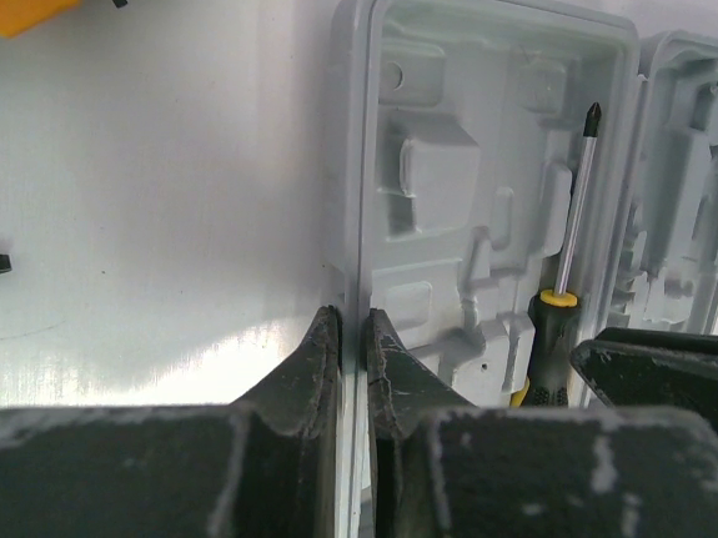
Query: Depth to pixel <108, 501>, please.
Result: Close to 3.1 cm.
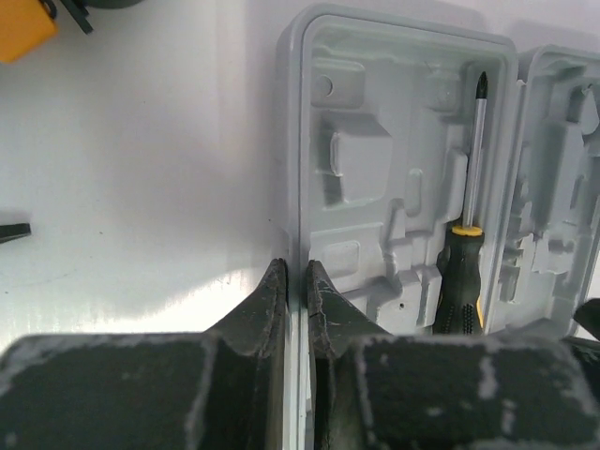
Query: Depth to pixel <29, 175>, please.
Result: Close to 11.0 cm.
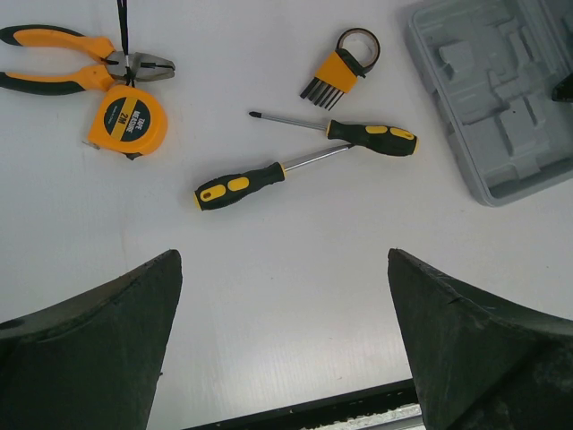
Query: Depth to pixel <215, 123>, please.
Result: Close to 32.7 cm.
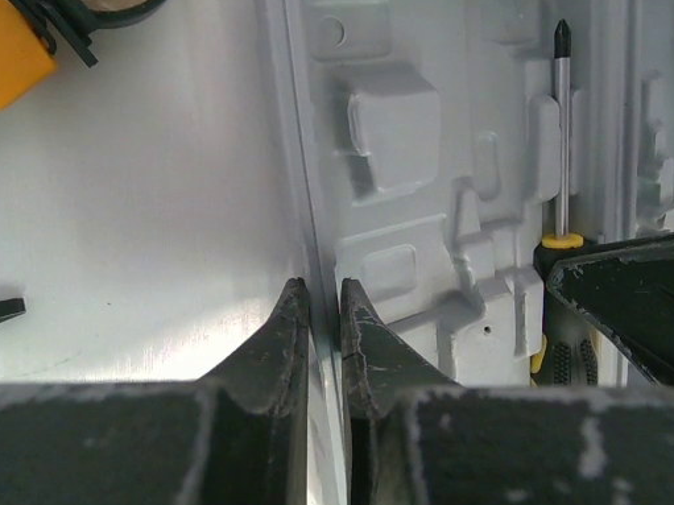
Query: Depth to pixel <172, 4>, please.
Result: Close to 12.6 cm.
